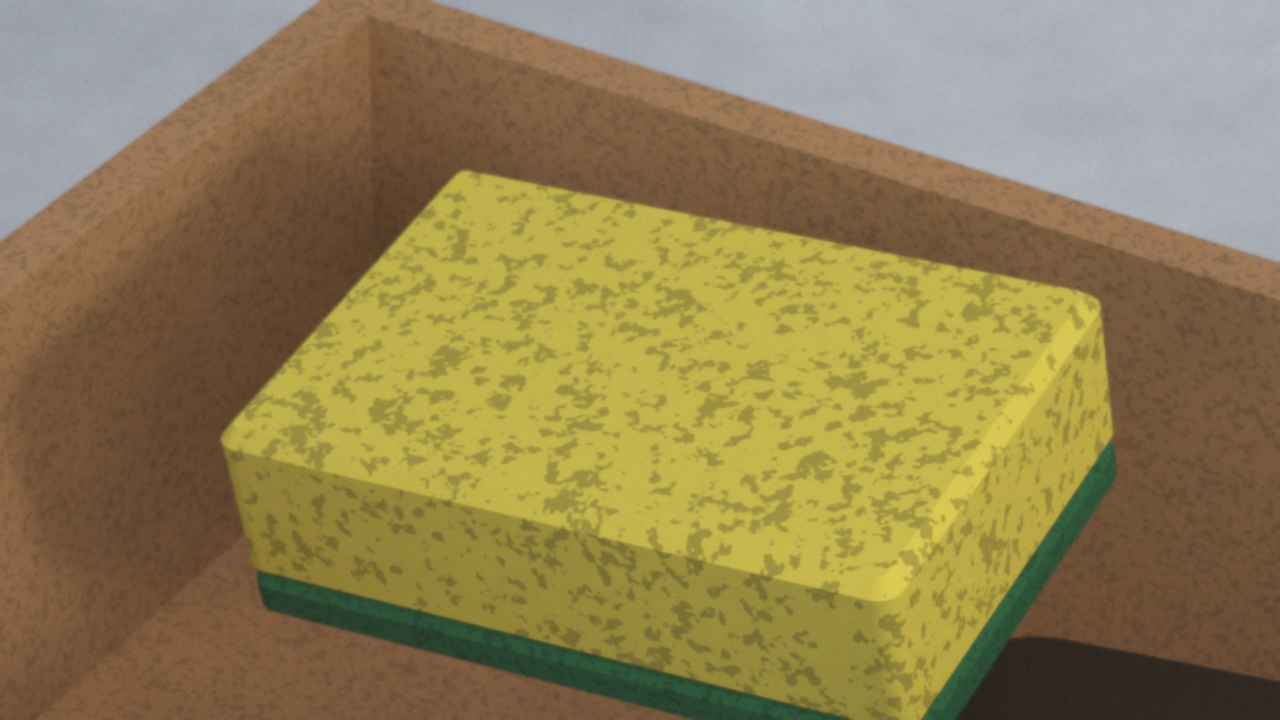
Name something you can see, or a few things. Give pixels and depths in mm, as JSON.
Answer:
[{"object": "sponge", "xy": [678, 458], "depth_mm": 542}]

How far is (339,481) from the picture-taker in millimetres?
553

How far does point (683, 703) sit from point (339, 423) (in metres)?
0.057

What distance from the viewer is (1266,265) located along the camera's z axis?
0.598 m

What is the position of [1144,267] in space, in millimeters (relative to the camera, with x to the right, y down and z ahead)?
(69, -13, 600)

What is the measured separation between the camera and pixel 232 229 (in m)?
0.635

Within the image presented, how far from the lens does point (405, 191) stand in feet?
2.180

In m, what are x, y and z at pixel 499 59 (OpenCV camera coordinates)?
(-0.020, -0.044, 0.642)

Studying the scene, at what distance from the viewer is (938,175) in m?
0.616

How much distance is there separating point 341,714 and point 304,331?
0.212 ft

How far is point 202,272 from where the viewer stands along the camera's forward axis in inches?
24.85

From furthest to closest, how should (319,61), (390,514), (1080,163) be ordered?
(1080,163), (319,61), (390,514)

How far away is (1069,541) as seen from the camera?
563mm

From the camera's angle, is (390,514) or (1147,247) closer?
(390,514)

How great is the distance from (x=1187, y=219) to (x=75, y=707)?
22.3cm

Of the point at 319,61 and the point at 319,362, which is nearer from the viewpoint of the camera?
the point at 319,362

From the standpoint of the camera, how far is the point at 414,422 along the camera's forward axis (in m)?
0.556

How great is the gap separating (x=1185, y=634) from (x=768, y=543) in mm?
120
